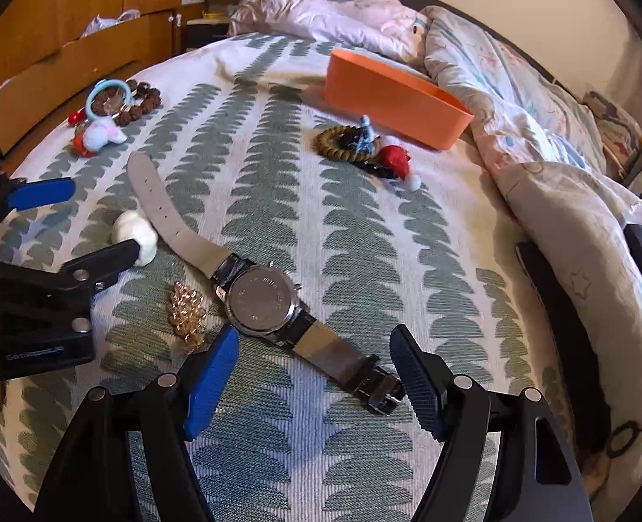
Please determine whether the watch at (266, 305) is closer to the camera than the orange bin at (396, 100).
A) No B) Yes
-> B
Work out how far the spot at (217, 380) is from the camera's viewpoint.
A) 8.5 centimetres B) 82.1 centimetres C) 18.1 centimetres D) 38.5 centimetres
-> A
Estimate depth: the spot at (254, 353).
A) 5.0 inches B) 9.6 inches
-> A
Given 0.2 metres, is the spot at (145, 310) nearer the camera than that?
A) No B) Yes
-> B
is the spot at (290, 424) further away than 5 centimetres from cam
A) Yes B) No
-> A
